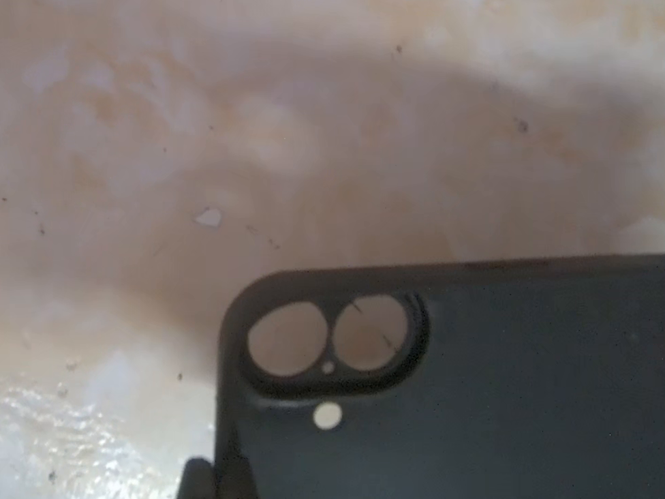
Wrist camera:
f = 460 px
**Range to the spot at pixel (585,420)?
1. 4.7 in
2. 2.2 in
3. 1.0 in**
1

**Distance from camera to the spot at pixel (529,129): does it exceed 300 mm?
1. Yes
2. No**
2

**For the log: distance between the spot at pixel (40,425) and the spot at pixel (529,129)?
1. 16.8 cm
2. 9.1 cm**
1

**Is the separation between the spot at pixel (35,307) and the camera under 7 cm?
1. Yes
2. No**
2

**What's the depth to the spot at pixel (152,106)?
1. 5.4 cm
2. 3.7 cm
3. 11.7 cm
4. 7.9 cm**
3

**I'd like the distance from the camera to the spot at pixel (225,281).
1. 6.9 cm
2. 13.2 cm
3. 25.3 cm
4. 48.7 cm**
2

